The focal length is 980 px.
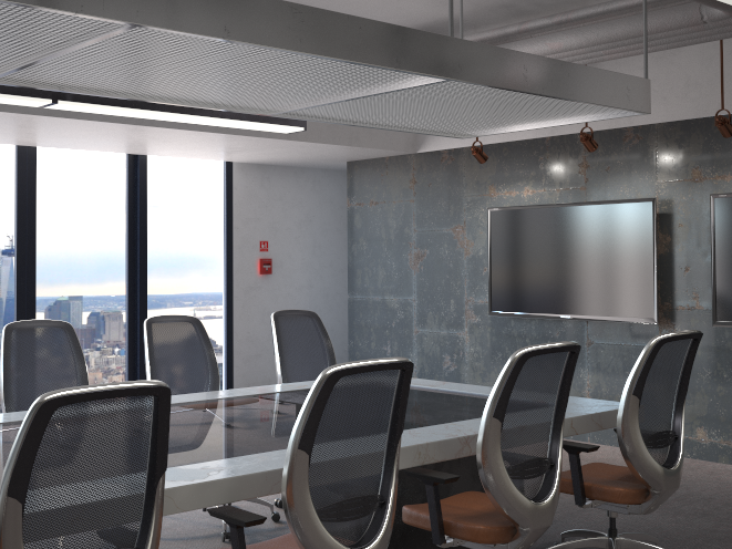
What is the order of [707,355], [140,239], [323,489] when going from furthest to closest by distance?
[140,239] > [707,355] > [323,489]

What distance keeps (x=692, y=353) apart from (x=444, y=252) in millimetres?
4778

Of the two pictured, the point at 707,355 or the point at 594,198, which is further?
the point at 594,198

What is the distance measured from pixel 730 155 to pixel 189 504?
5460 mm

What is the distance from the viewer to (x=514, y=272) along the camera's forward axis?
856 cm

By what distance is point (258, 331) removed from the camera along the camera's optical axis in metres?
10.6

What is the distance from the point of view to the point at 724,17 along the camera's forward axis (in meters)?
5.45

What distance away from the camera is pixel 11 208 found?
871 cm

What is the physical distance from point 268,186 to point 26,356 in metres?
5.67

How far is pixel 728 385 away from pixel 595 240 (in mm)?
1473

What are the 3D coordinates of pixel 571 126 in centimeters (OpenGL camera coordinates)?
(171, 123, -827)

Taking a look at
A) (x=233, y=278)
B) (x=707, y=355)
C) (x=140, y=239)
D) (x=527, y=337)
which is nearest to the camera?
(x=707, y=355)

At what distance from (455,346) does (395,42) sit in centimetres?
536

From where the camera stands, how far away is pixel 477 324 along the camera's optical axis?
355 inches

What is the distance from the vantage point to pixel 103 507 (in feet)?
8.79

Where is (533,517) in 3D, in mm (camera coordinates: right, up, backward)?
(632, -922, -3828)

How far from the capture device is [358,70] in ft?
14.0

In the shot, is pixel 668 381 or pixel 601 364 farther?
pixel 601 364

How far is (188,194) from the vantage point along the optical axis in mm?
9958

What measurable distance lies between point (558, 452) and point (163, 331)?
8.60 feet

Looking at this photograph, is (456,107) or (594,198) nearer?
(456,107)

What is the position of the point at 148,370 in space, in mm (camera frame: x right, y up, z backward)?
(-1241, -548, -5571)

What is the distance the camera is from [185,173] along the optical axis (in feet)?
32.6
